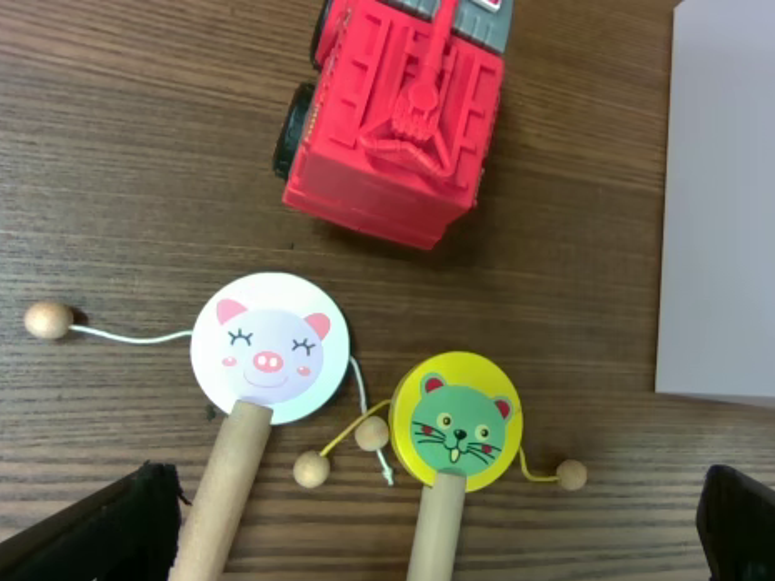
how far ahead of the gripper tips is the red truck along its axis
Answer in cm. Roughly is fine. roughly 7 cm
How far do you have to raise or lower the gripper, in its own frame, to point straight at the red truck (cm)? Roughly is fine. 5 cm up
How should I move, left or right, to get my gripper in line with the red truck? left
